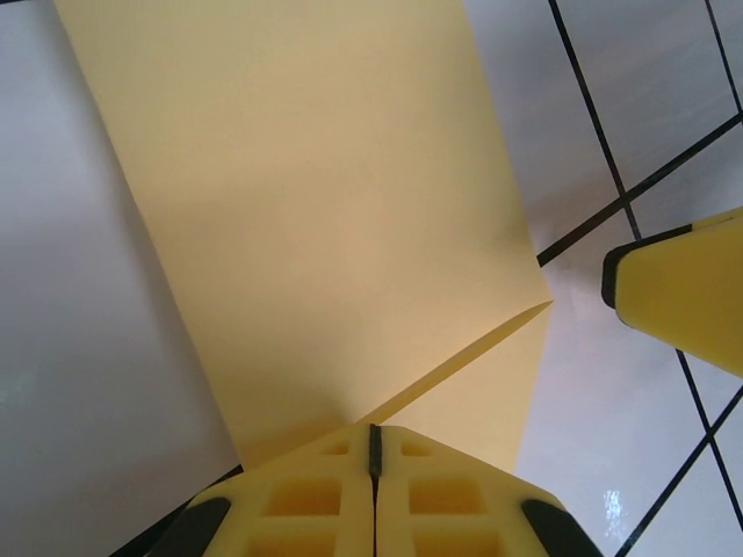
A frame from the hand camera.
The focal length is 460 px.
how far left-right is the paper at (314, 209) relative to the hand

left 1.4 cm

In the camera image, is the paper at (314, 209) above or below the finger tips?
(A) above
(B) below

(A) above

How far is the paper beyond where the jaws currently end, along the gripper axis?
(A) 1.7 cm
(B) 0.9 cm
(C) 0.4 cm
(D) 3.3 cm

(D) 3.3 cm

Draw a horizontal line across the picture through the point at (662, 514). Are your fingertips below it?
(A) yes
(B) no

(B) no

